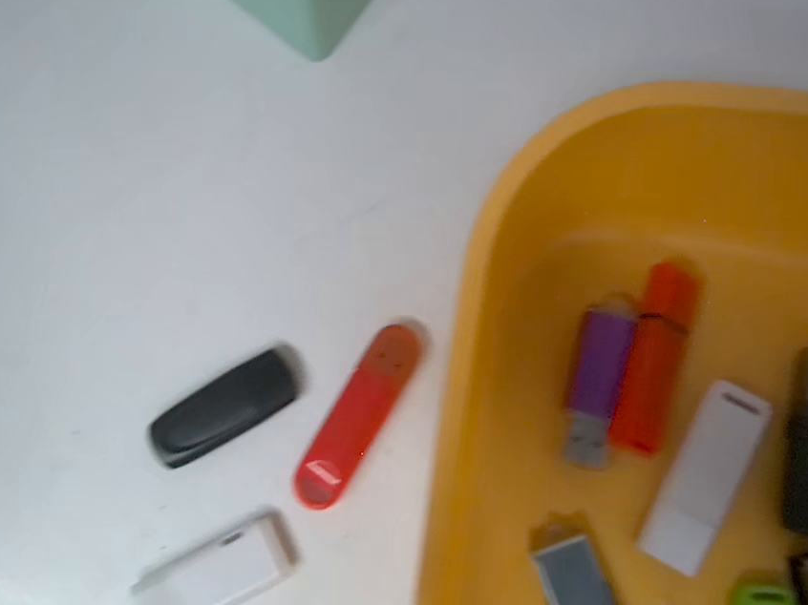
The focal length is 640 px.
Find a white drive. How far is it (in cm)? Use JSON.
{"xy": [213, 577], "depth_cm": 20.8}
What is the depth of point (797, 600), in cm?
19.6
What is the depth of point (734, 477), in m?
0.195
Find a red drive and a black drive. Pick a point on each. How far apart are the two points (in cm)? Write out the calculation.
Red drive: pixel (357, 421), depth ≈ 20.6 cm
Black drive: pixel (223, 407), depth ≈ 21.4 cm
Offset in the image plane ≈ 4.4 cm
Depth offset = 21.4 − 20.6 = 0.8 cm
Total distance = √(offset in the image plane² + depth offset²) = √(4.4² + 0.8²) = 4.5 cm
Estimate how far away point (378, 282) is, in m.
0.215
